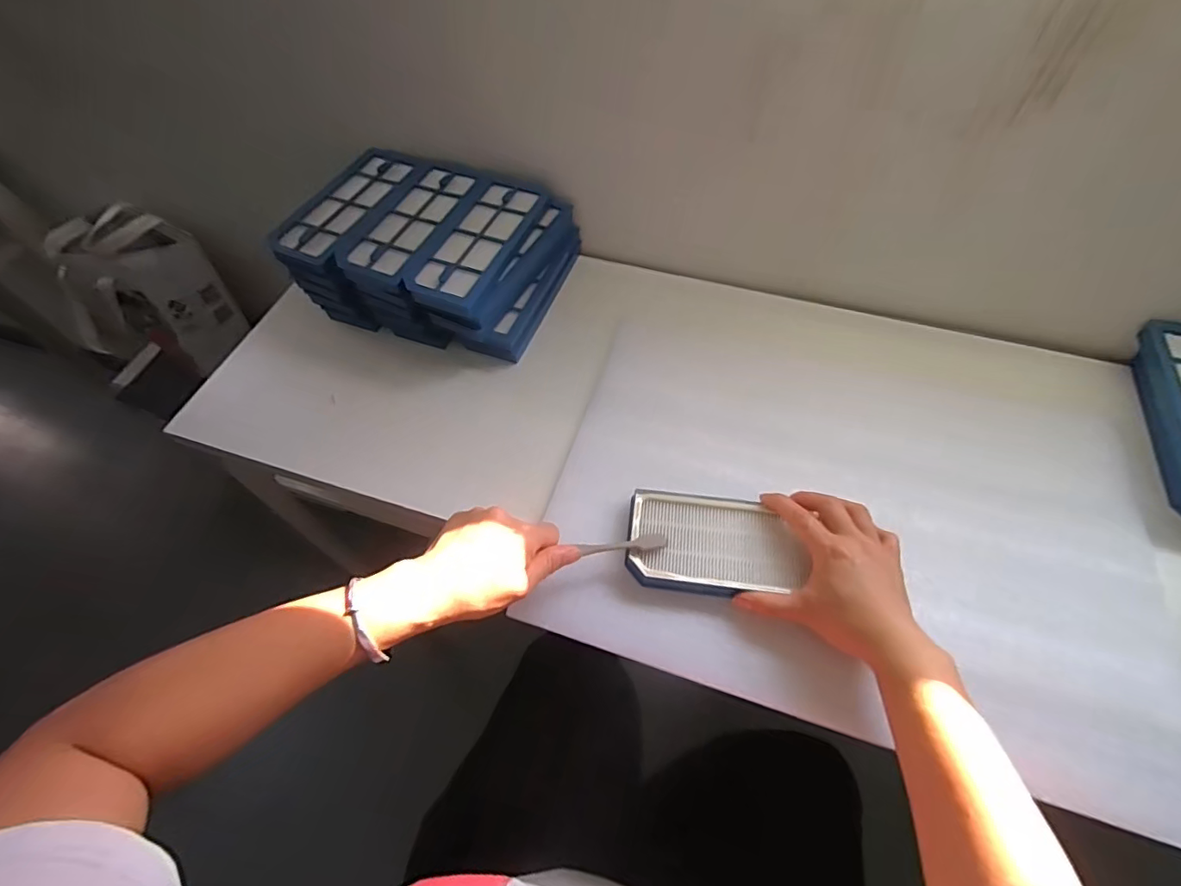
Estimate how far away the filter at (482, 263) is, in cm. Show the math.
Opposite edges: (519, 182), (445, 315)
Actual size: about 17.0 cm
Size in pixels = sqrt((519 - 445)^2 + (315 - 182)^2) = 152 px
Focal length: about 540 px
Distance = focal length * actual size / size in pixels = 540 * 17.0 / 152 = 60.4 cm
